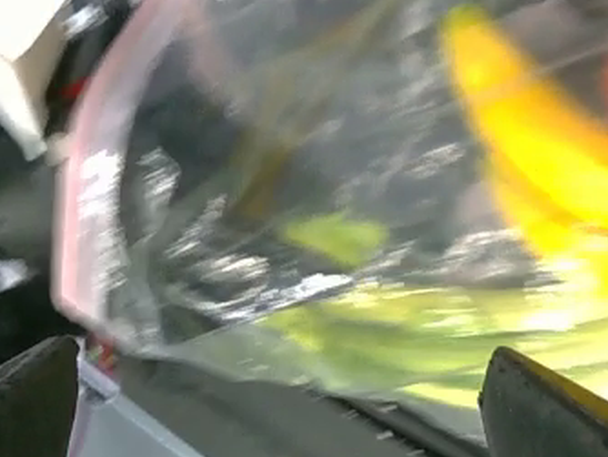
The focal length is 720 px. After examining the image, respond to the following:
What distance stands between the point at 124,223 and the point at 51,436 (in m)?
0.12

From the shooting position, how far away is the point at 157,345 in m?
0.27

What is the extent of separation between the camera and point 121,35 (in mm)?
250

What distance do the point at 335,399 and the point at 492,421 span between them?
0.31 meters

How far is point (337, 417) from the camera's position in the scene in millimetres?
447

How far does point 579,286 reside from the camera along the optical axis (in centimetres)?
24.2

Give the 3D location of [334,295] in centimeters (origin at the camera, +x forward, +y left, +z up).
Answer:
(28.8, -1.2, -2.7)

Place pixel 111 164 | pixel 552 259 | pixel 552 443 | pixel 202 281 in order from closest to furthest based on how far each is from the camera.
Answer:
pixel 552 443
pixel 111 164
pixel 552 259
pixel 202 281

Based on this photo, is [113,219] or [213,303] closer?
[113,219]

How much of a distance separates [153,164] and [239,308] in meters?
0.07

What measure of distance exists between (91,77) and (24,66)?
22mm

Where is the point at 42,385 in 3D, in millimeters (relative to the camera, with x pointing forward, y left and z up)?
(126, 47, -28)

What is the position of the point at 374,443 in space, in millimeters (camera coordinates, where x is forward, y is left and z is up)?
(430, -43, -131)

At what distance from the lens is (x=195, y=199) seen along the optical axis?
26.2 cm

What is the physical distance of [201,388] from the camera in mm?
537

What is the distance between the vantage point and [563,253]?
24.0 centimetres

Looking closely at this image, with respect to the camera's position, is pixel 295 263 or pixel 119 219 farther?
pixel 295 263

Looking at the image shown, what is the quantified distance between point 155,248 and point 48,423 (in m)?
0.13

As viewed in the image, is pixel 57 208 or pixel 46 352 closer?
pixel 46 352

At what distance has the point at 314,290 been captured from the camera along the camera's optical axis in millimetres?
285

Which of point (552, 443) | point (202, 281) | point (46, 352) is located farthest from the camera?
point (202, 281)

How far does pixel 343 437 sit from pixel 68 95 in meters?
0.29

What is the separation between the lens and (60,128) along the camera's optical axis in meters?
0.24
